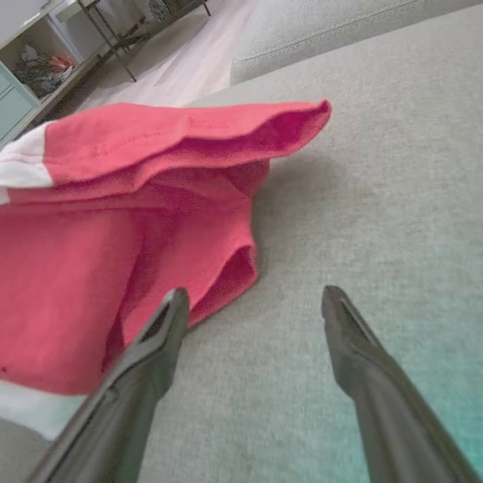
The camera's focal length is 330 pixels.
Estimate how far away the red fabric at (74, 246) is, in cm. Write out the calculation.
Physical size ≈ 12.2 cm
Endpoints: (73, 115), (76, 393)
Size in pixels = sqrt((76 - 73)^2 + (393 - 115)^2) = 278 px
Distance from the camera = focal length * physical size / size in pixels = 330 * 12.2 / 278 = 14.5 cm
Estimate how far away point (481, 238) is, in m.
0.13
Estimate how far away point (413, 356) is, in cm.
11.5
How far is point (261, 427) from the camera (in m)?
0.13
